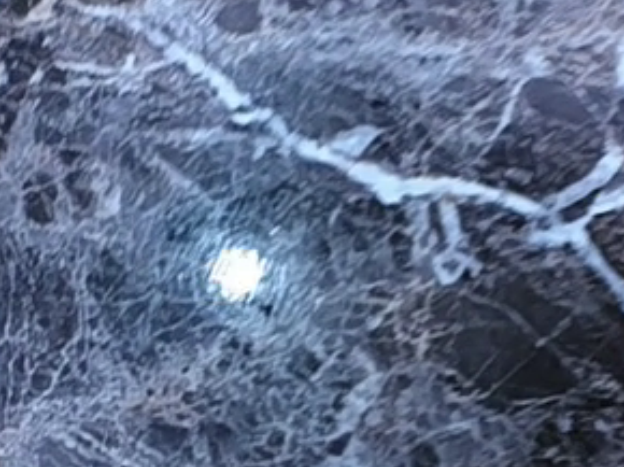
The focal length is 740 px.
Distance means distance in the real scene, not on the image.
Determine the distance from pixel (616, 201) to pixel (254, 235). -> My estimate is 9.2 cm.
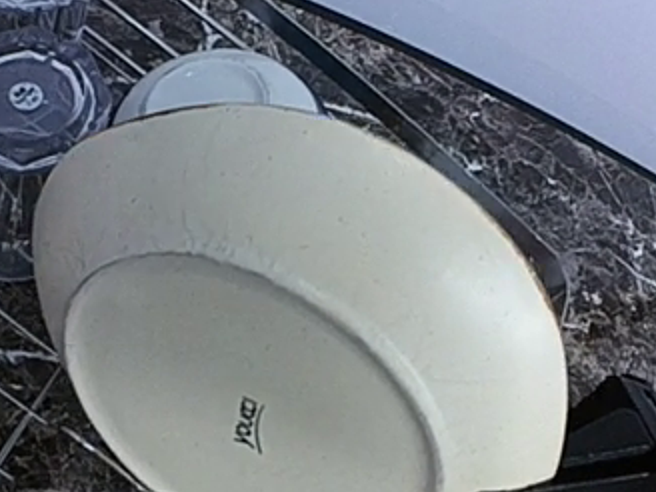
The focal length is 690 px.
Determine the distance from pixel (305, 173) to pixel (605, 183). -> My estimate is 55.1 cm.
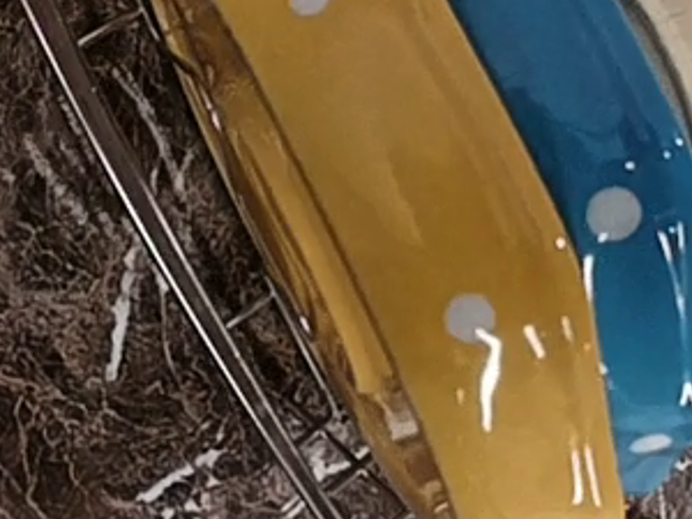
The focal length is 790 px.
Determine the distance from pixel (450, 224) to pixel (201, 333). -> My estimate is 20.8 cm.
